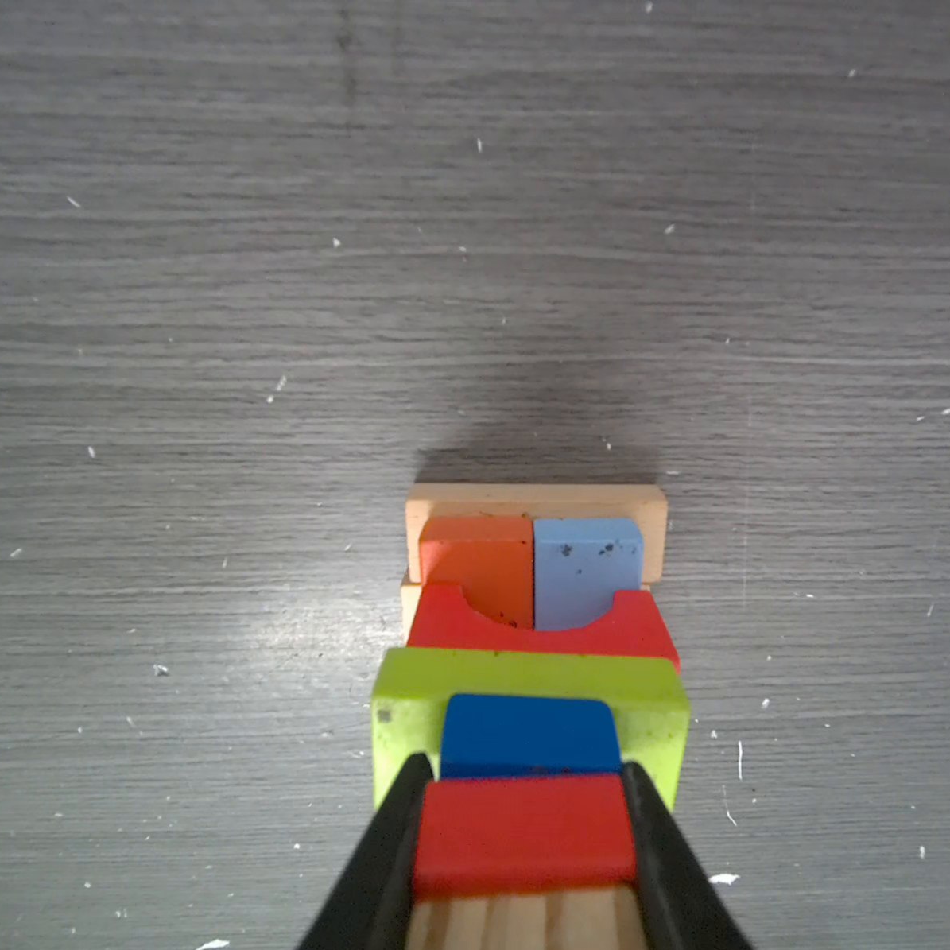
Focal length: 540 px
- Estimate how far from the lens the tan block at <522, 916> is. Give it in millimeters. No need to be exact. Say it as you would aloud.
- sixty-six millimetres
- Is the red block at <525, 833> left or right of the gripper, and by how much, in millimeters? No need to be exact. Say it as you would aloud.
- two millimetres left
